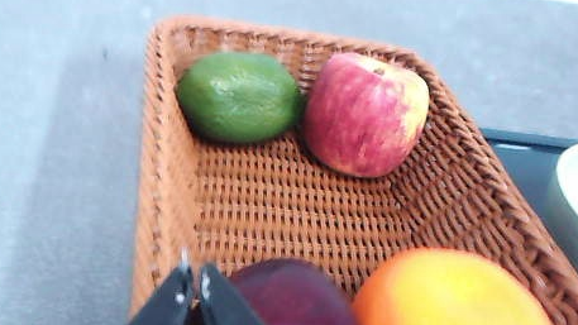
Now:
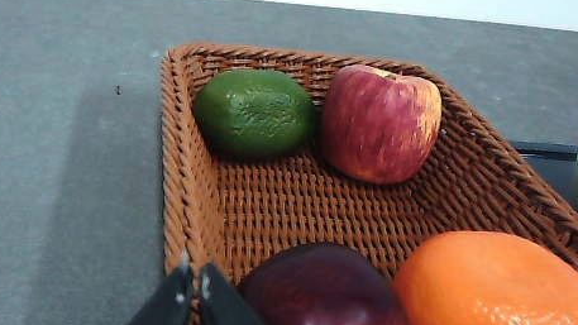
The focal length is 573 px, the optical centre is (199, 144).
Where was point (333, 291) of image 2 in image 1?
[294, 318]
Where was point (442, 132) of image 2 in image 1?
[426, 126]
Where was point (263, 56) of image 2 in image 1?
[254, 35]
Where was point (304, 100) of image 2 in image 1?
[290, 89]
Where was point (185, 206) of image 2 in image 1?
[157, 212]
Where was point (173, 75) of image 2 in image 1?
[158, 56]
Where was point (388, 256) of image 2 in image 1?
[359, 254]
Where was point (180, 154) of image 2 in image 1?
[157, 152]
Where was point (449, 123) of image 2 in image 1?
[435, 118]
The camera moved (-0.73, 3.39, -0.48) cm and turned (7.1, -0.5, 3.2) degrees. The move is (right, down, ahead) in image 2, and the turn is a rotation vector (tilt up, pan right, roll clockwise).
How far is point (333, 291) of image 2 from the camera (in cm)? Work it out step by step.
Match in image 1: (294, 318)
Lens distortion: small
Without the rotation = (294, 318) rotated by (-7.1, 0.5, -3.2) degrees = (316, 393)
Parallax in y = 393 - 291 = 102 px
Pixels from centre = 393 - 144 = 249 px
Depth = (focal length · move down - pixels from centre · move ahead) / parallax = (573 · 3.39 - 249 · (-0.48)) / 102 = (1942.47 - (-119.52)) / 102 = 2061.99 / 102 = 20.2 cm
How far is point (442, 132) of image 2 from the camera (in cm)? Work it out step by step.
Match in image 1: (426, 126)
Lens distortion: small
Without the rotation = (426, 126) rotated by (-7.1, 0.5, -3.2) degrees = (433, 184)
Parallax in y = 184 - 132 = 52 px
Pixels from centre = 184 - 144 = 40 px
Depth = (focal length · move down - pixels from centre · move ahead) / parallax = (573 · 3.39 - 40 · (-0.48)) / 52 = (1942.47 - (-19.2)) / 52 = 1961.67 / 52 = 37.7 cm
